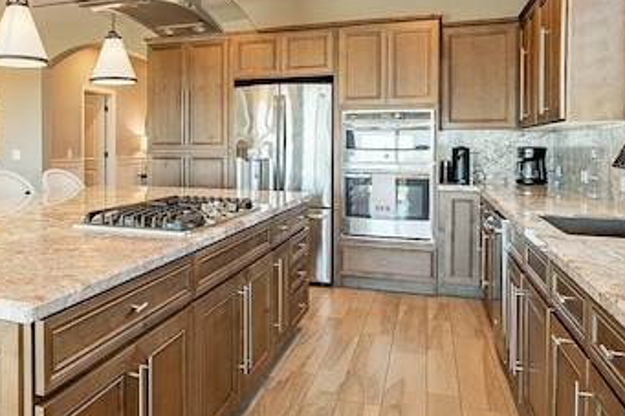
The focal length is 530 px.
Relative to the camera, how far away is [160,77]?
4949 mm

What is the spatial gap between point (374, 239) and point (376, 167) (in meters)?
0.62

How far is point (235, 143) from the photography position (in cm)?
488

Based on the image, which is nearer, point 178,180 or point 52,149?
point 178,180

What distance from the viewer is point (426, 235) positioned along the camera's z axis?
4717 millimetres

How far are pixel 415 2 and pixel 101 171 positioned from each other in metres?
5.63

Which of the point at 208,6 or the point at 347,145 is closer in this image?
the point at 208,6

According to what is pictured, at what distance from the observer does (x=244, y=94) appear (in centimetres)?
479

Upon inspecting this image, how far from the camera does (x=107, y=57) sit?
3389 millimetres

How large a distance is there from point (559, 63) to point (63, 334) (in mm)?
2942

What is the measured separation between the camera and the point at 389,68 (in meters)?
4.60

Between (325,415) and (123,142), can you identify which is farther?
(123,142)

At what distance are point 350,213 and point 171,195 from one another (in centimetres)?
192

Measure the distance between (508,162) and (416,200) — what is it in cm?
103

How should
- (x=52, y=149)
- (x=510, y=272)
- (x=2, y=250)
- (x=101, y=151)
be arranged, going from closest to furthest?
(x=2, y=250) → (x=510, y=272) → (x=52, y=149) → (x=101, y=151)

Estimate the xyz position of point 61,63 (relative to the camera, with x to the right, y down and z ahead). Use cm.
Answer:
(-352, -203, 672)

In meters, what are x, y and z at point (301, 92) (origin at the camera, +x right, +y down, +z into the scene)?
(-0.12, -1.04, 4.70)

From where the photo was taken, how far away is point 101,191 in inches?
136

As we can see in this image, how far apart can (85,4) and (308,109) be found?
276cm

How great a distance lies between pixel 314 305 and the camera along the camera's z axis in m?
4.35

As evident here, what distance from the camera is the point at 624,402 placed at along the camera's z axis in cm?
134

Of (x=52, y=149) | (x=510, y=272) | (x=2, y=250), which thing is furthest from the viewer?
(x=52, y=149)

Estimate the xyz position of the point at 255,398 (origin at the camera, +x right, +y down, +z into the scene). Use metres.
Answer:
(-0.30, 0.93, 2.72)
